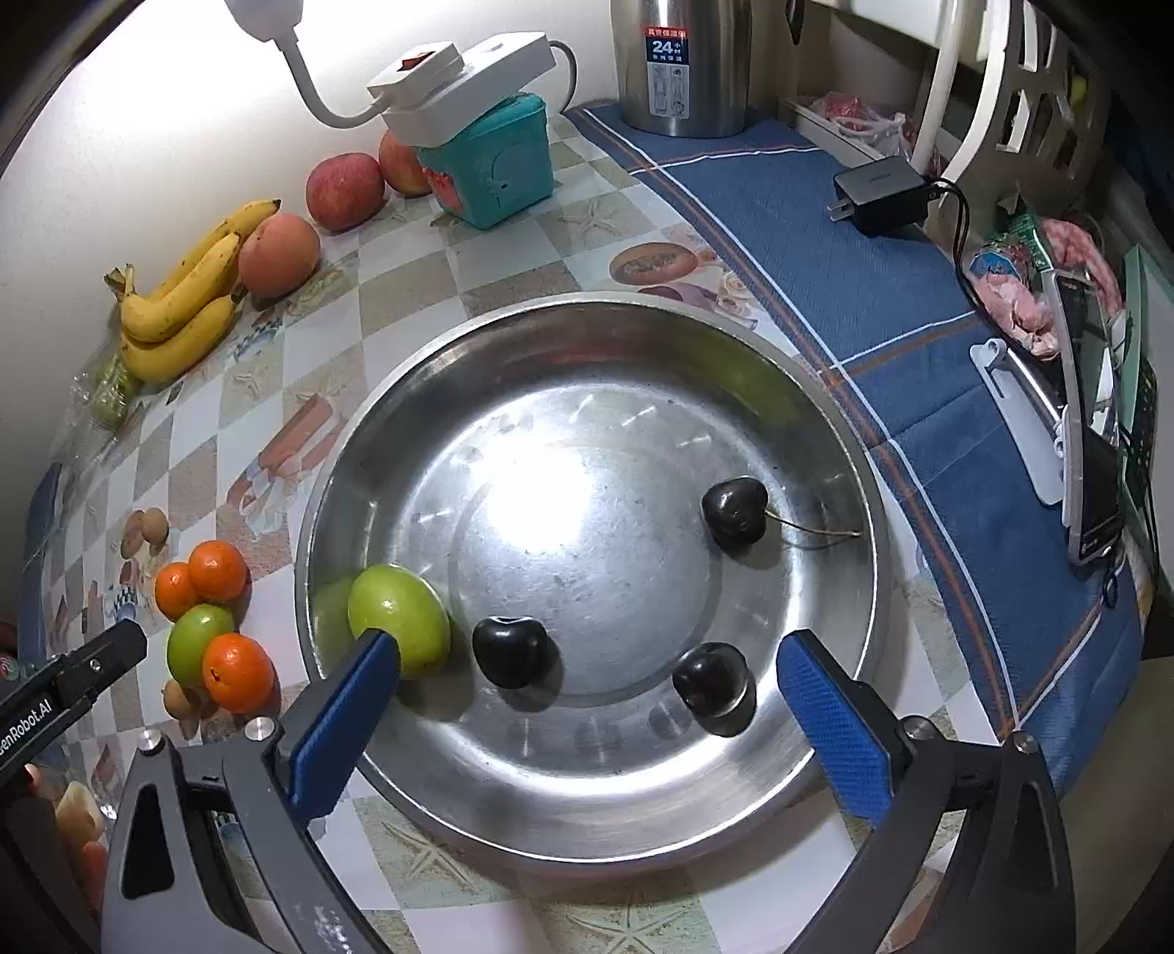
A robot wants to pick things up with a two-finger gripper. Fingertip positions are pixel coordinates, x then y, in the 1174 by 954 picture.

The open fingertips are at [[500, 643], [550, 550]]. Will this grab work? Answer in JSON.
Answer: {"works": false, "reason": "finger_hits_object"}

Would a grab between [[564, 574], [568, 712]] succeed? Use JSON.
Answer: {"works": false, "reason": "slips"}

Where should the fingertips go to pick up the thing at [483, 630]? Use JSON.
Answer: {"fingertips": [[459, 652], [577, 655]]}

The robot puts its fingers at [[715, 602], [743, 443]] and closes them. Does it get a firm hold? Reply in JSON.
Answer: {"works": true}

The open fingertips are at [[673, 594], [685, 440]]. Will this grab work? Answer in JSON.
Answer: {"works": false, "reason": "slips"}

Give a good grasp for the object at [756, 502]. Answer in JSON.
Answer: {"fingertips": [[674, 522], [784, 516]]}

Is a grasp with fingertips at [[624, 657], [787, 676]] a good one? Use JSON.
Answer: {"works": true}

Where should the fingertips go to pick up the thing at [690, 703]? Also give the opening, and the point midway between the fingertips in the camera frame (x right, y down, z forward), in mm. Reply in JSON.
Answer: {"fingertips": [[691, 740], [726, 616]], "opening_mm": 50, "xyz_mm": [48, 66, 157]}

